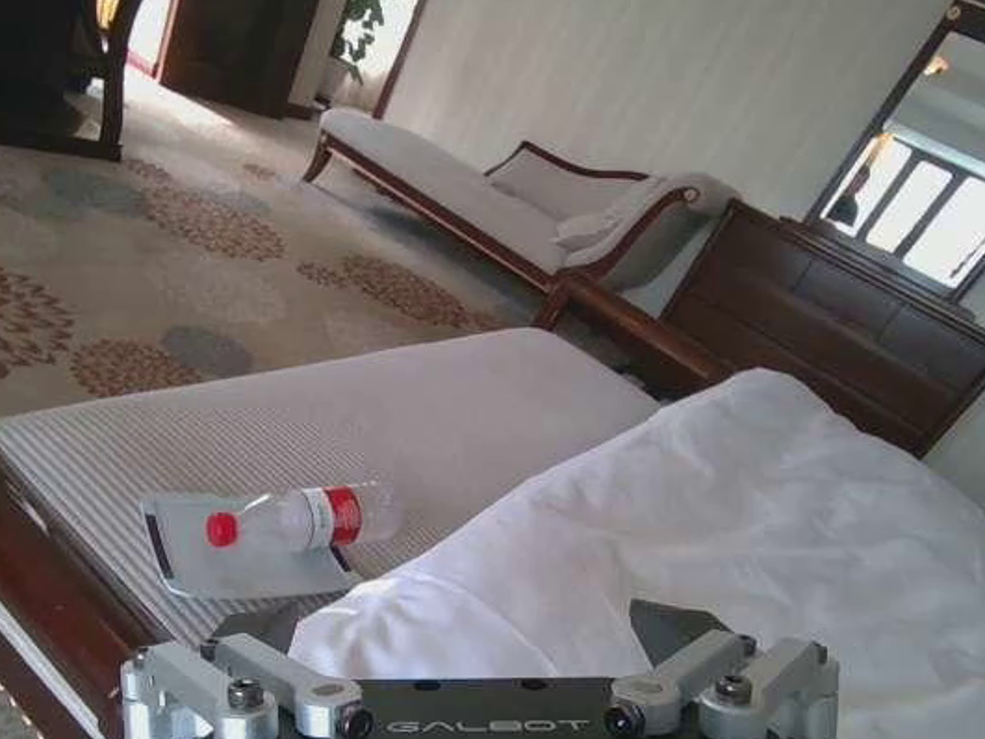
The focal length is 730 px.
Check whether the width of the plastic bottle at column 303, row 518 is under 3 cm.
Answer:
no
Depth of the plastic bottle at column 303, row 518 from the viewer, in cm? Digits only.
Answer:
71.8
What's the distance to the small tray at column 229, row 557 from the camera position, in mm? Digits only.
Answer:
686
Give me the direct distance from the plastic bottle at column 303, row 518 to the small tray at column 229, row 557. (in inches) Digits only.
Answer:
3.1
